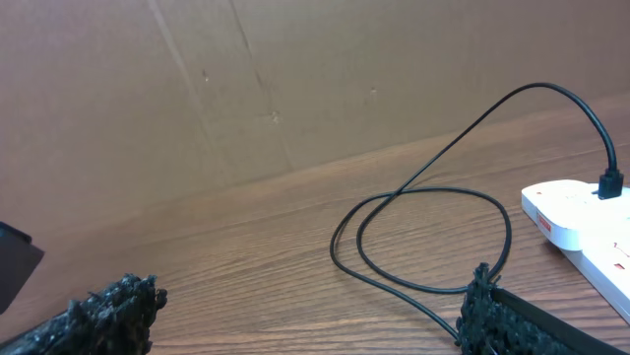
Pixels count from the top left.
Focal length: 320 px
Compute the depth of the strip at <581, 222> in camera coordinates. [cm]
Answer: ~25.3 cm
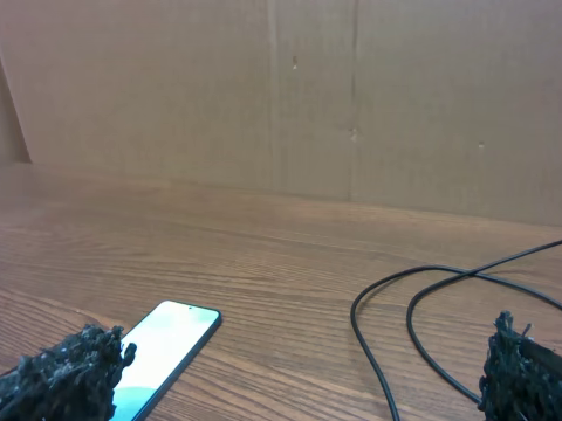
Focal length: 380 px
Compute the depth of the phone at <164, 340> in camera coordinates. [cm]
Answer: ~36.3 cm
